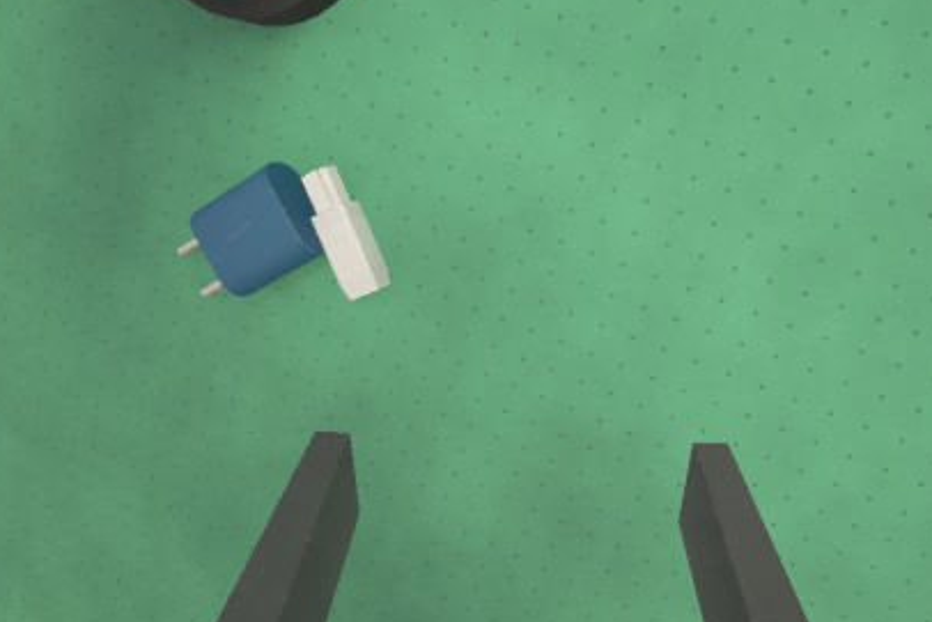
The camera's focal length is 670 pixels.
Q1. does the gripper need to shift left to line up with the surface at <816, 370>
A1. Nope

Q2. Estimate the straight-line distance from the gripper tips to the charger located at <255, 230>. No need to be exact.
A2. Approximately 6 inches

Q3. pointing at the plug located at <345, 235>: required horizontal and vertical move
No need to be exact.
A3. 3 inches to the left; 0 inches up

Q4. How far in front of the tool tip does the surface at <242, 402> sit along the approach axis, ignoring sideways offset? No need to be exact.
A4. Approximately 5 inches

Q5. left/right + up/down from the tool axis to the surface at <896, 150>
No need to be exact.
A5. 4 inches to the right; 2 inches up

